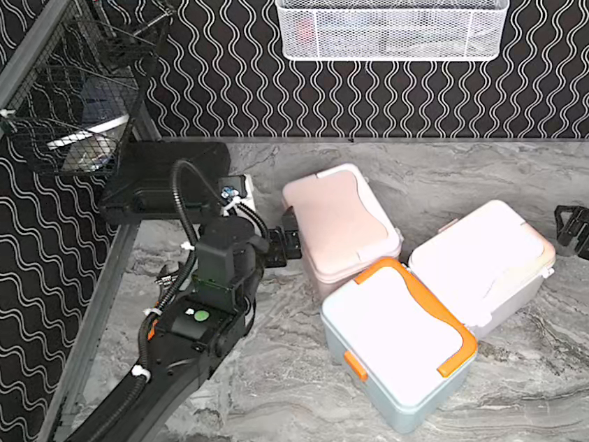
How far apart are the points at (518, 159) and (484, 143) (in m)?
0.087
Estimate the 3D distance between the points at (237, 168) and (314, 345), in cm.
46.6
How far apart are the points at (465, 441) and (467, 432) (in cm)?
1.4
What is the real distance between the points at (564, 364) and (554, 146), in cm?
53.6
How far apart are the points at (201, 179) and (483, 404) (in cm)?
57.8
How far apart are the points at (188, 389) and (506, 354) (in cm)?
56.7
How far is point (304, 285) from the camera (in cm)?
99.5
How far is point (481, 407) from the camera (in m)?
0.854
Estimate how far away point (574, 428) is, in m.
0.832
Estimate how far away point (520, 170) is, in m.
1.179
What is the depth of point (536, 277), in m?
0.856
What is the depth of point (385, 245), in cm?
87.8
